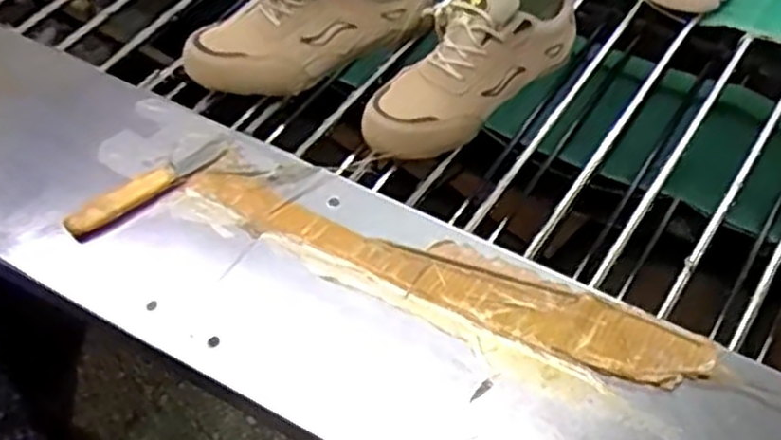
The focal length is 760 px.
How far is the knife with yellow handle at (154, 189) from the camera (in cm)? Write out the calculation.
Edge pixels: (66, 232), (227, 143)
Actual span: about 18.0 cm
Apparent span = sqrt((227 - 66)^2 + (232 - 143)^2) = 184 px
Distance from the camera = focal length * actual span / apparent span = 760 * 18.0 / 184 = 74.3 cm
